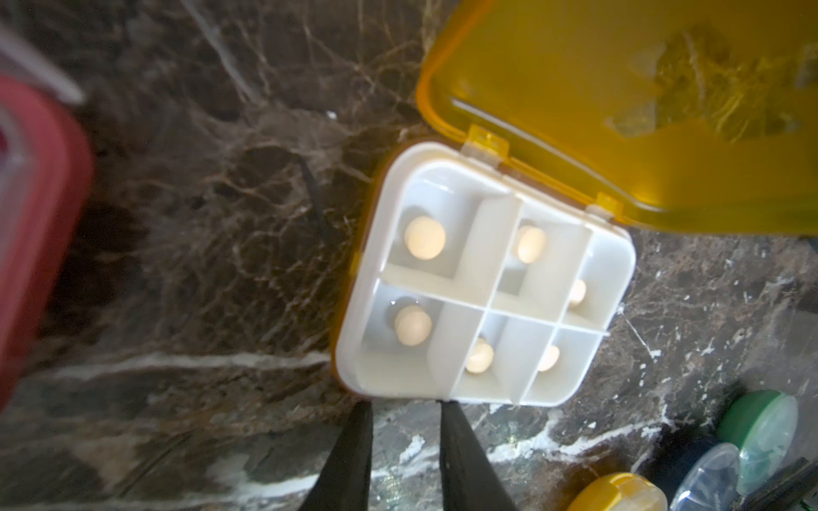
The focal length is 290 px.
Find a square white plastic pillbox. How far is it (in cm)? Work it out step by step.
Position in the image: (490, 297)
Edges: (454, 399), (521, 183)
Span in the image = √((521 - 454)² + (399 - 183)²) = 226 px
Actual span ≈ 6.4 cm
Distance = focal length · actual span / span in the image = 290 · 6.4 / 226 = 8.2 cm
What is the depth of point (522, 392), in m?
0.097
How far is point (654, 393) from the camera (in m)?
0.167
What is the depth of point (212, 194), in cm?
6.9
